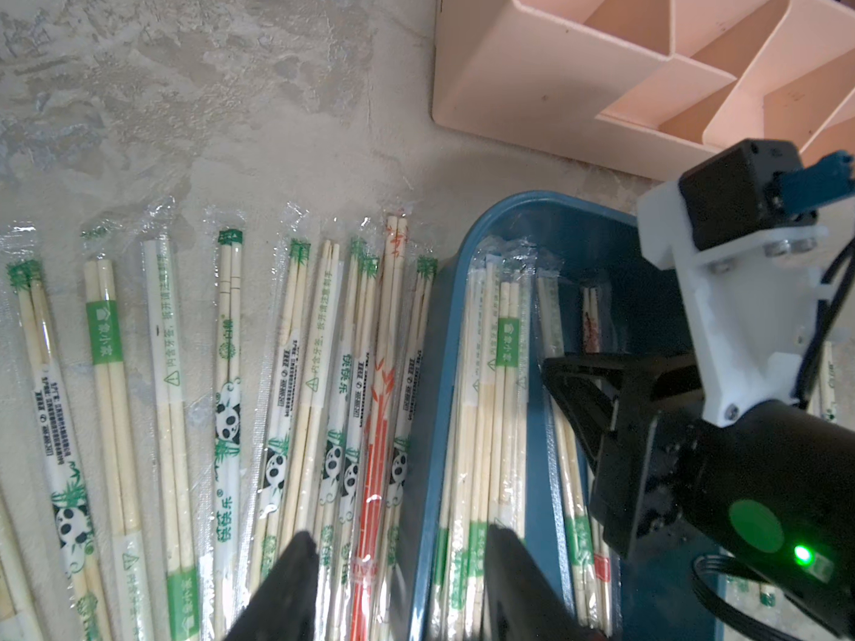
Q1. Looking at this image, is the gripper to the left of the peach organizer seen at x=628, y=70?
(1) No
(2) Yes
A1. 2

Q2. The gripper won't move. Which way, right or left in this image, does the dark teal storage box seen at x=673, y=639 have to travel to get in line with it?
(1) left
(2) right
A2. 1

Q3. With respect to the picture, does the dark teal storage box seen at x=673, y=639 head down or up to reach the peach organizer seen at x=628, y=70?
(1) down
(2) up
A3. 2

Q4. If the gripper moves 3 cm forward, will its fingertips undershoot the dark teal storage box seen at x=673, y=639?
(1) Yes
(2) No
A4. 1

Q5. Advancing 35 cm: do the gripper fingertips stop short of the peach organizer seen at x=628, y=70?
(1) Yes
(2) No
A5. 2

